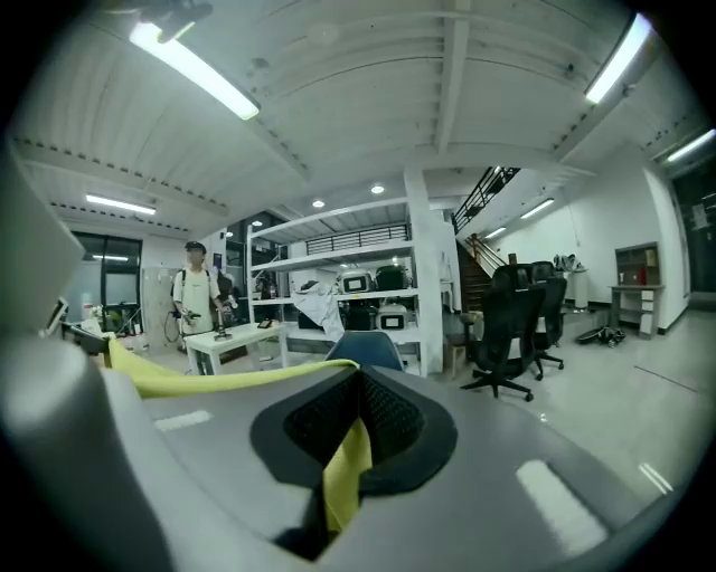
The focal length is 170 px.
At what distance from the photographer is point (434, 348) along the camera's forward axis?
5.750 feet

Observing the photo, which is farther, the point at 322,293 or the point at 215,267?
the point at 215,267

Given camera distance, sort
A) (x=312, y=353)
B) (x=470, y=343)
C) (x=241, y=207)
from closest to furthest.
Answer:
(x=470, y=343) < (x=312, y=353) < (x=241, y=207)

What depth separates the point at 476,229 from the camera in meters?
4.775

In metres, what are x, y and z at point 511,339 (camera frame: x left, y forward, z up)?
(-1.073, 0.917, -0.391)

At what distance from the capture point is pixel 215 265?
4.112 m

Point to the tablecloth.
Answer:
[347, 469]

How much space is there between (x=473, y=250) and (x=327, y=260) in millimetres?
5527

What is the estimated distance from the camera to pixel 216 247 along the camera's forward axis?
4165mm

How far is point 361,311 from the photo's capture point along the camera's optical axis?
5.687 feet

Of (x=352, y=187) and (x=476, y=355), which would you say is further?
(x=352, y=187)

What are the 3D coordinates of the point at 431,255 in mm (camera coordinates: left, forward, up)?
(-800, 1775, 313)

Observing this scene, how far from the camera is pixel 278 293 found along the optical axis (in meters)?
2.301

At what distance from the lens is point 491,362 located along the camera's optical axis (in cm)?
99.2

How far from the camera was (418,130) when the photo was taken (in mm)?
1539

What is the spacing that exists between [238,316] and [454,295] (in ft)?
20.413

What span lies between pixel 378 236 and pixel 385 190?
214.1 centimetres

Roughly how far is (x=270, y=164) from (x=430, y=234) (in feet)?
7.645
